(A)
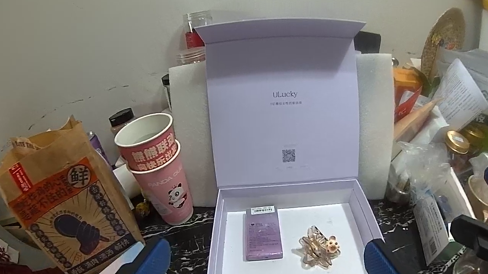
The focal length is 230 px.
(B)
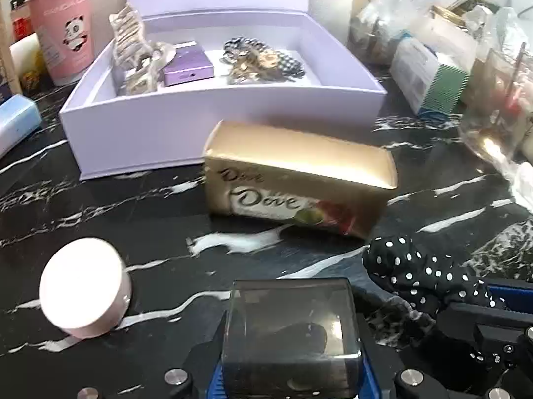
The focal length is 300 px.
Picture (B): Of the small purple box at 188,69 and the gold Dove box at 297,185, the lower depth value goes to the gold Dove box.
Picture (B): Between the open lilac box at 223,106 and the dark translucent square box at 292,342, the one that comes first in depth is the dark translucent square box.
